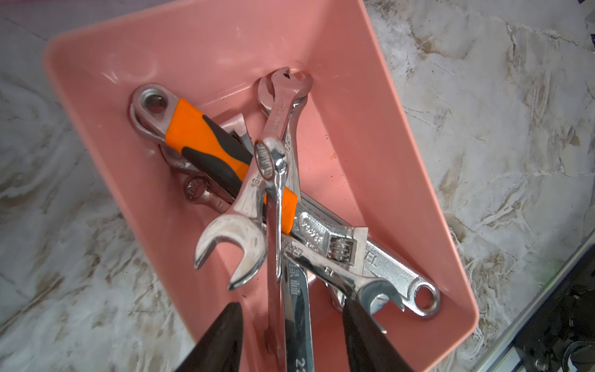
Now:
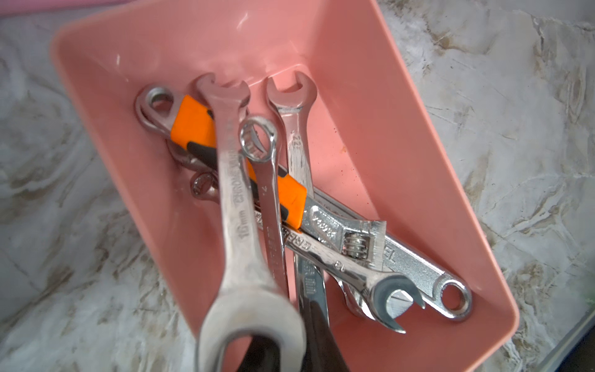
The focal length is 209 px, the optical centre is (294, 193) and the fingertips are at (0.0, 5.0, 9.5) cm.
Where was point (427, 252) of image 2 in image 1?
[403, 255]
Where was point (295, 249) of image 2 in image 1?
[286, 254]
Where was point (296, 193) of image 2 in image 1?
[288, 200]
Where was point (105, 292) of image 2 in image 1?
[98, 296]
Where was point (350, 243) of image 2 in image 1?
[335, 247]
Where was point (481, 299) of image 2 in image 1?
[447, 298]
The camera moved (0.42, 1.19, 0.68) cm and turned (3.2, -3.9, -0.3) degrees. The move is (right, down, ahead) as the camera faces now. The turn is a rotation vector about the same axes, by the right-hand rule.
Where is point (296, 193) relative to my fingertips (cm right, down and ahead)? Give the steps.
Same point in image 1: (288, 200)
Lens distortion: small
With the camera's turn undone = (288, 200) rotated by (-3.2, 3.9, 0.3) degrees = (302, 212)
Parallax in y = 212 - 193 = 19 px
Pixels from centre = 212 - 193 = 19 px
Depth = (focal length * move down - pixels from centre * move ahead) / parallax = (209 * 1.19 - 19 * 0.68) / 19 = (248.71 - 12.92) / 19 = 235.79 / 19 = 12.4 cm
Right of the camera = (x - centre x) * depth / focal length = (296 - 294) * 12.4 / 209 = 0.1 cm
Down from the camera = (y - centre y) * depth / focal length = (193 - 193) * 12.4 / 209 = 0.0 cm
From the fingertips = (right, down, depth) - fingertips = (0.1, 0.0, 12.4) - (0.0, 5.0, 9.5) = (0.1, -5.0, 2.9) cm
Would closing now pinch that exact spot? no
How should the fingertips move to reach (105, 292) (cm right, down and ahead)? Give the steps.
Same point in image 1: (98, 296)
Lens distortion: small
With the camera's turn undone = (98, 296) rotated by (-3.2, 3.9, 0.3) degrees = (118, 303)
Parallax in x = 118 - 105 = 13 px
Pixels from centre = 118 - 294 = -176 px
Depth = (focal length * move right - pixels from centre * move ahead) / parallax = (209 * 0.42 - (-176) * 0.68) / 13 = (87.78 - (-119.68)) / 13 = 207.46 / 13 = 16.0 cm
Right of the camera ~ -14.5 cm
Down from the camera ~ 7.1 cm
From the fingertips = (right, down, depth) - fingertips = (-14.5, 7.1, 16.0) - (0.0, 5.0, 9.5) = (-14.5, 2.1, 6.5) cm
Would closing now pinch that exact spot? no
